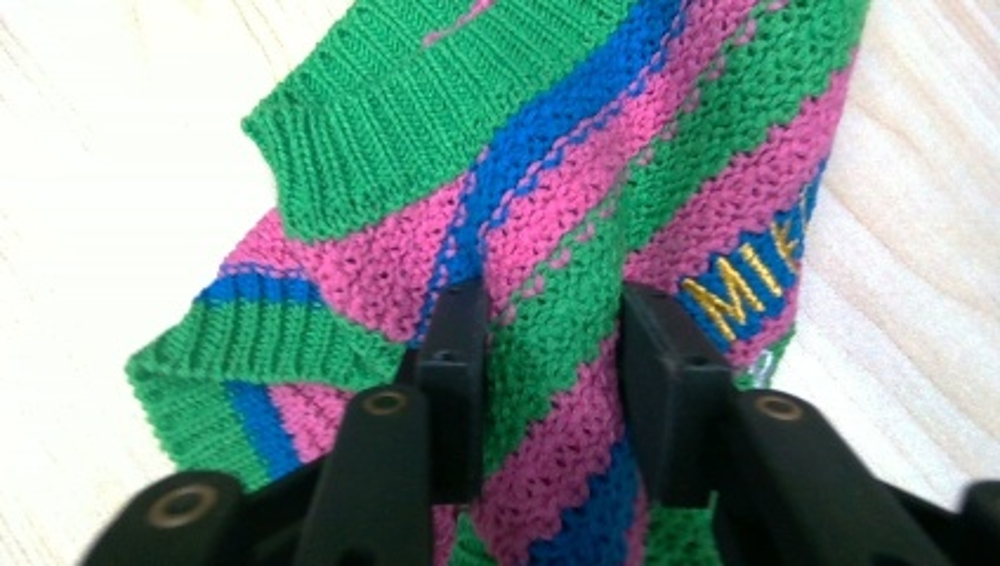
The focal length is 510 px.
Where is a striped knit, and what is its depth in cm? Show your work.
Location: (557, 147)
Edges: (278, 195), (793, 314)
Size in pixels = √((793 − 278)² + (314 − 195)²) = 529 px
Actual size ≈ 9.8 cm
Depth = focal length × actual size / size in pixels = 510 × 9.8 / 529 = 9.4 cm
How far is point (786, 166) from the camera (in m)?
0.090
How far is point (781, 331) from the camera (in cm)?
9.4
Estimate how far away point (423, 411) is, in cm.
6.6
